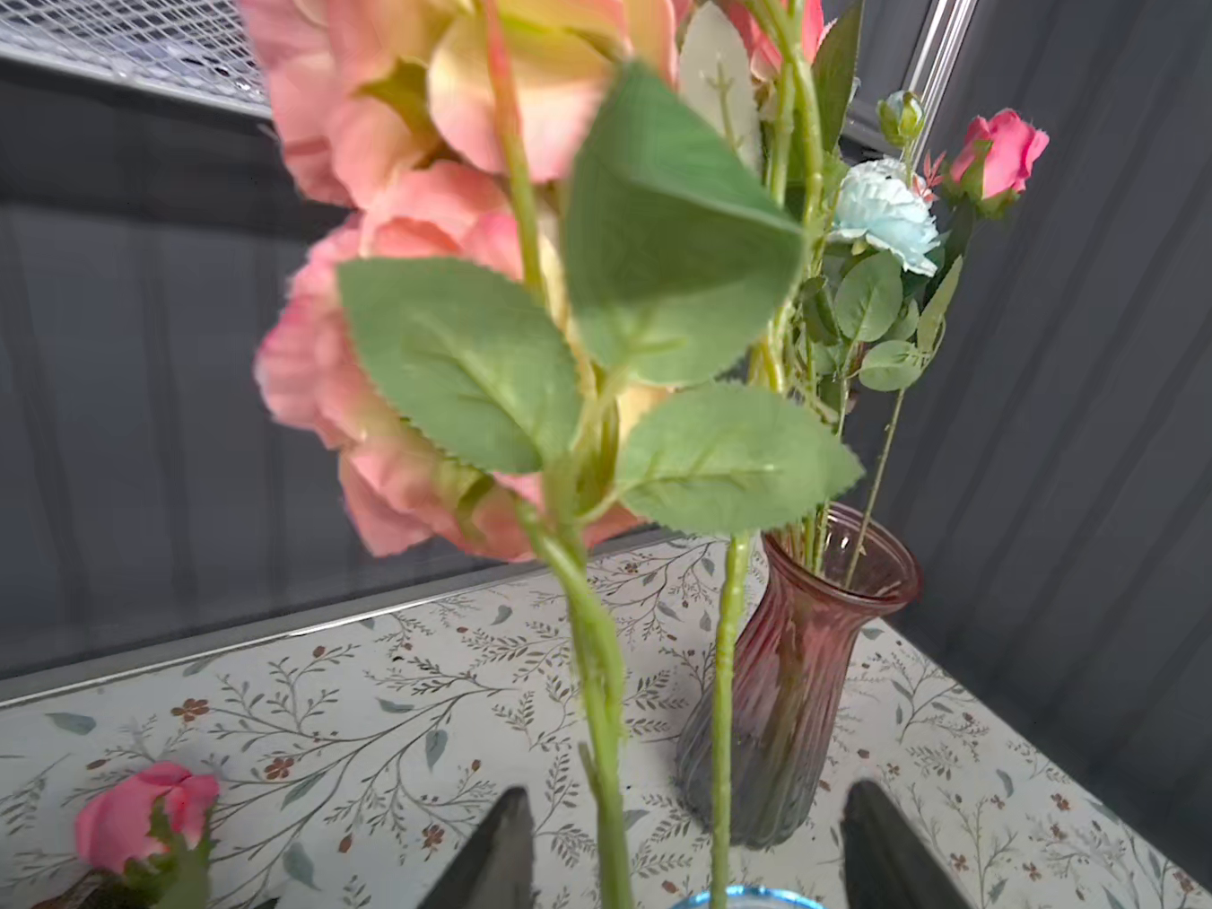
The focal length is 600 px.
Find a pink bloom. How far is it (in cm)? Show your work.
Location: (1019, 141)
Opposite edges: (966, 138), (1031, 171)
Size in the image = √((1031 - 966)² + (171 - 138)²) = 73 px
True size ≈ 4.6 cm
Distance = focal length × true size / size in the image = 600 × 4.6 / 73 = 37.8 cm
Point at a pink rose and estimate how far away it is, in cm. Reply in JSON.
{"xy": [116, 840], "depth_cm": 29.5}
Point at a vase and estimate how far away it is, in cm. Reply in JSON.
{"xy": [804, 626], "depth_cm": 35.4}
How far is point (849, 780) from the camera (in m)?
0.493
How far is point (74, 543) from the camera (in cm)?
39.1
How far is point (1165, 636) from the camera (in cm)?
55.2
